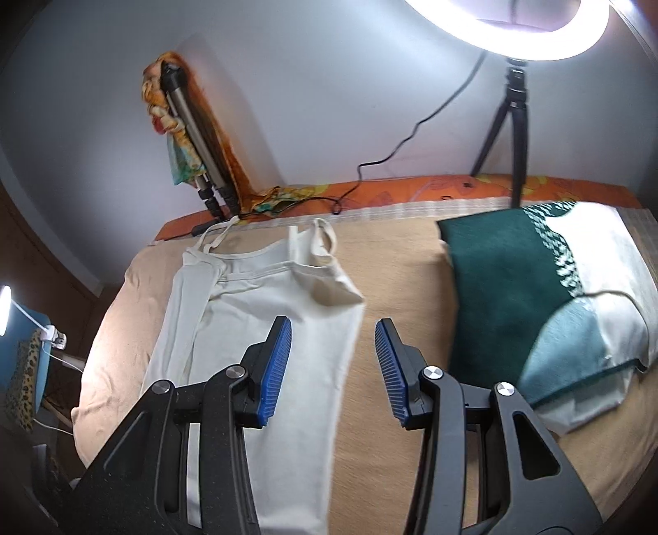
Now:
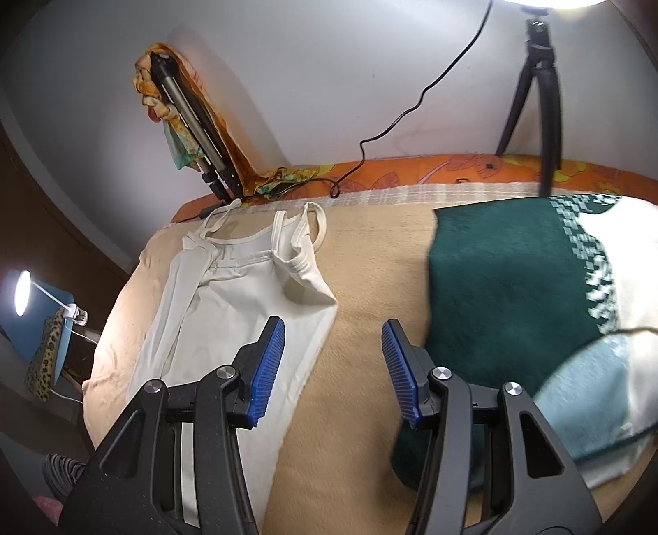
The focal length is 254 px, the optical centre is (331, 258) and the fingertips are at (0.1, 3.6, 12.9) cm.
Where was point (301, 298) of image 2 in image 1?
[329, 300]
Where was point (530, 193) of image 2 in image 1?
[503, 205]
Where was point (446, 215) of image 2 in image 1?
[449, 224]
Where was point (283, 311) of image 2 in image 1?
[314, 314]
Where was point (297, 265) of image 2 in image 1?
[331, 269]
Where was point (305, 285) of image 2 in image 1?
[336, 288]
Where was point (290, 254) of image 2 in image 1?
[310, 263]
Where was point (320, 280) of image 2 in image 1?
[348, 282]
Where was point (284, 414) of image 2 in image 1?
[336, 403]
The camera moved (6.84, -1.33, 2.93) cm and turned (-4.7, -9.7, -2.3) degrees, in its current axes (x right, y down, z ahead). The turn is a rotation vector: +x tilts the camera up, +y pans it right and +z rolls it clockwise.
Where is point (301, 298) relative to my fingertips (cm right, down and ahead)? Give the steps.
In image 1: (329, 300)
Lens distortion: small
With the camera's turn undone = (329, 300) rotated by (4.7, 9.7, 2.3) degrees = (371, 280)
Disparity in x = 371 - 301 = 70 px
Pixels from centre = 371 - 331 = 40 px
Depth = (focal length × move right - pixels from centre × move ahead) / disparity = (254 × 6.84 - 40 × 2.93) / 70 = (1737.36 - 117.2) / 70 = 1620.16 / 70 = 23.1 cm
Right of the camera = (x - centre x) × depth / focal length = (301 - 331) × 23.1 / 254 = -2.7 cm
Down from the camera = (y - centre y) × depth / focal length = (298 - 258) × 23.1 / 254 = 3.6 cm
From the fingertips = (right, down, depth) - fingertips = (-2.7, 3.6, 23.1) - (0.1, 3.6, 12.9) = (-2.8, 0.0, 10.2) cm
Would the fingertips close on that exact spot? no
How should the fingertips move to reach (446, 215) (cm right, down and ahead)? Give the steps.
In image 1: (449, 224)
Lens distortion: too large to triangulate
Depth by eye ≈ 16.4 cm
Right of the camera ≈ 8.0 cm
Down from the camera ≈ -3.1 cm
From the fingertips = (right, down, depth) - fingertips = (8.0, -3.1, 16.4) - (0.1, 3.6, 12.9) = (7.9, -6.7, 3.5) cm
Would the fingertips close on that exact spot? no
